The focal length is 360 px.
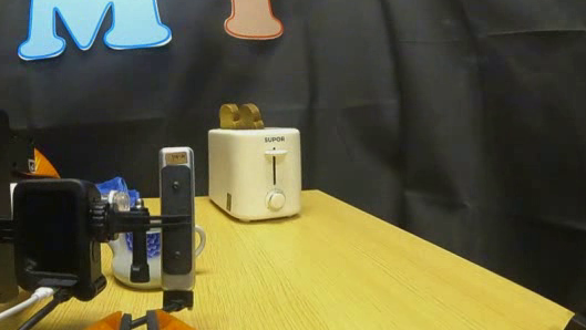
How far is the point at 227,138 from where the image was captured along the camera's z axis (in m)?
0.572

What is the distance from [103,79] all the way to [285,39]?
428mm

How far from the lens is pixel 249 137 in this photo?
1.768 ft

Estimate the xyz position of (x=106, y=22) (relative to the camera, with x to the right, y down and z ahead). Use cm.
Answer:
(-36.3, -35.0, 61.4)

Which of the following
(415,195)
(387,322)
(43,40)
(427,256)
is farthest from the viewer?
(415,195)

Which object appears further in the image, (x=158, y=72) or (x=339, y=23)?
(x=339, y=23)

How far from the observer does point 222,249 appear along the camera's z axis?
43.9 cm

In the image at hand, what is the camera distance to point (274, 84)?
786mm

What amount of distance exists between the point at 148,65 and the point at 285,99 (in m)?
0.314

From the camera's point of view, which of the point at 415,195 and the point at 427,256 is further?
the point at 415,195

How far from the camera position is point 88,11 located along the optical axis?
59.2 centimetres

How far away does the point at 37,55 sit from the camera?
556 millimetres

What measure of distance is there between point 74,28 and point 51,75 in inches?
5.13

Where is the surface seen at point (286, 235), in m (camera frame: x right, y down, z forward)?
(-0.006, 0.114, 0.513)

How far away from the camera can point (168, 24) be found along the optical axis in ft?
2.200

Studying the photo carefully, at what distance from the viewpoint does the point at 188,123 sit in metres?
0.712

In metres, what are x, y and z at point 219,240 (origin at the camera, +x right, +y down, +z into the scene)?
(-0.097, 0.119, 0.475)

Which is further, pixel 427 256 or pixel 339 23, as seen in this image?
pixel 339 23

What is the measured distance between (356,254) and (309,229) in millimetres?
118

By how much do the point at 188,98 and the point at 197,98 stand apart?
0.063 ft

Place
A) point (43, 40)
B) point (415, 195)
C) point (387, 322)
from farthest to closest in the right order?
1. point (415, 195)
2. point (43, 40)
3. point (387, 322)

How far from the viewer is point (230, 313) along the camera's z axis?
0.281 m

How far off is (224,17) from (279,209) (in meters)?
0.489
